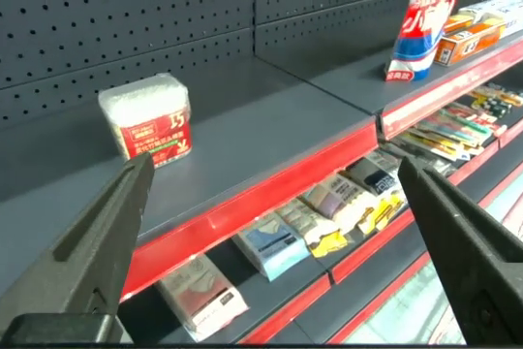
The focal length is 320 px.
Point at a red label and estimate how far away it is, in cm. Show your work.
Position in the image: (159, 136)
Opposite edges: (127, 150), (189, 132)
Size in the image = sqrt((189 - 127)^2 + (150 - 132)^2) = 65 px
Actual size ≈ 7.4 cm
Depth = focal length * actual size / size in the image = 320 * 7.4 / 65 = 36.4 cm
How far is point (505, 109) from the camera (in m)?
1.25
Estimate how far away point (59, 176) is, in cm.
39.3
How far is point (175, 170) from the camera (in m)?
0.39
